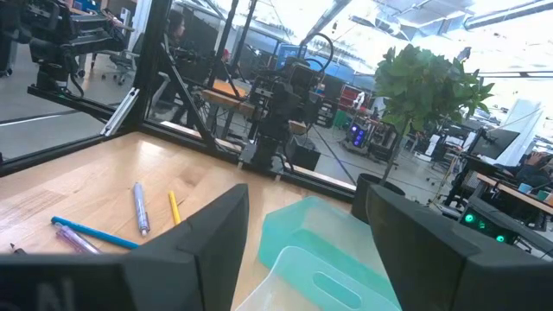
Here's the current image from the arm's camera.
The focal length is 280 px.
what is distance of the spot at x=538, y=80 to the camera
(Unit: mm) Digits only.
3863
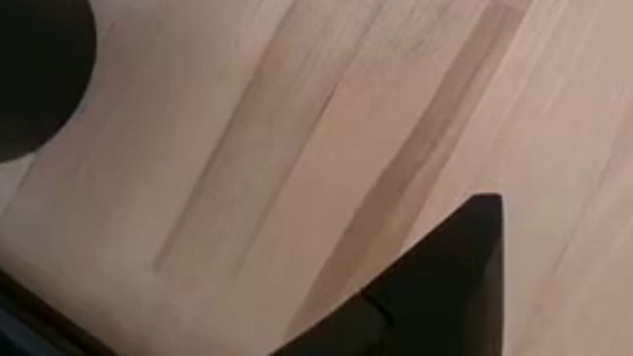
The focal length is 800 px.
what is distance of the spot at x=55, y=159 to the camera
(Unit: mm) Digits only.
322
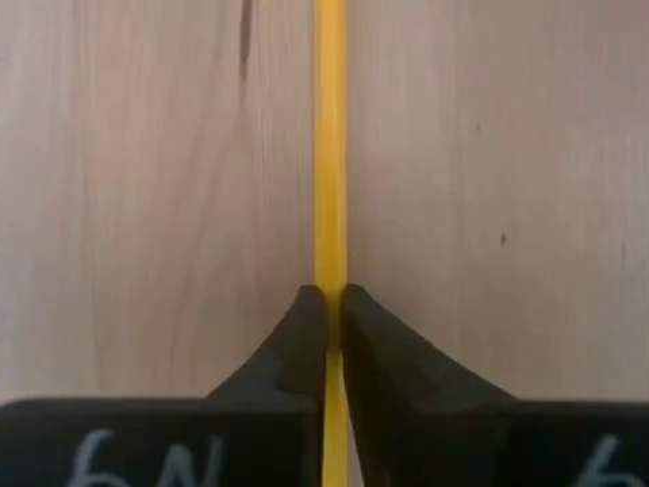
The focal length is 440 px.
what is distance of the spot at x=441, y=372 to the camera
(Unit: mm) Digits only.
67
